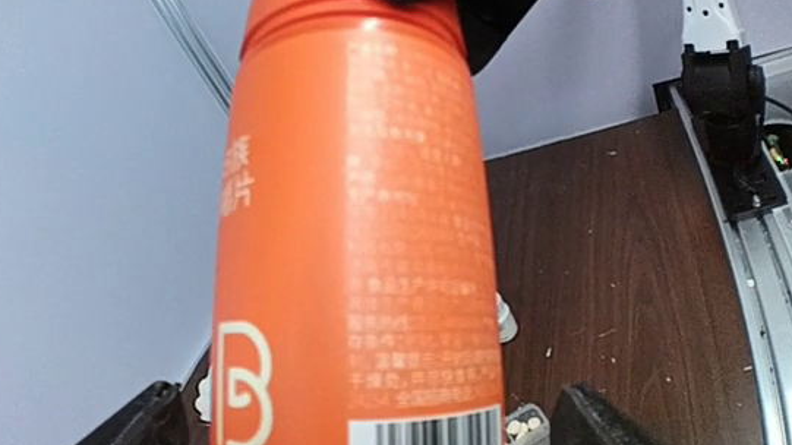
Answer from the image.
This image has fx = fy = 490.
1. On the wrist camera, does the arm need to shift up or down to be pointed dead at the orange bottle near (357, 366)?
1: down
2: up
2
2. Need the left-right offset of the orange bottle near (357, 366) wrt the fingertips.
left 2 mm
